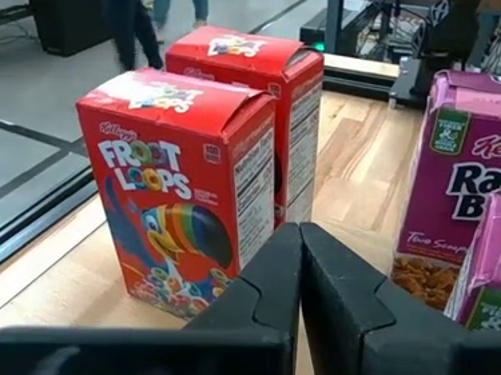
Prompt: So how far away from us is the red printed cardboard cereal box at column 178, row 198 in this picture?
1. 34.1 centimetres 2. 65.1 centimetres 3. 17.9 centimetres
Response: 3

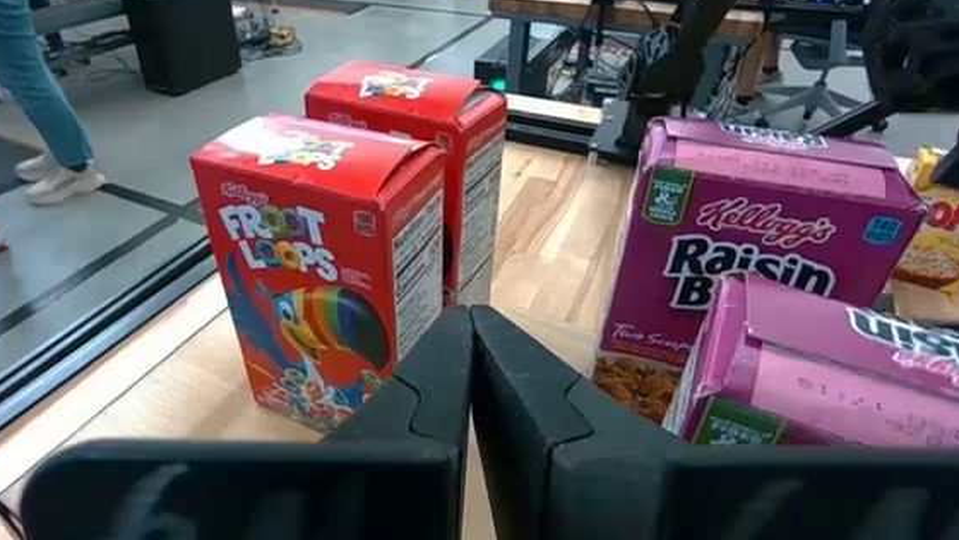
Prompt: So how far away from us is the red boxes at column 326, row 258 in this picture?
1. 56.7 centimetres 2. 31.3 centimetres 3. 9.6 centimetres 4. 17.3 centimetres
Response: 4

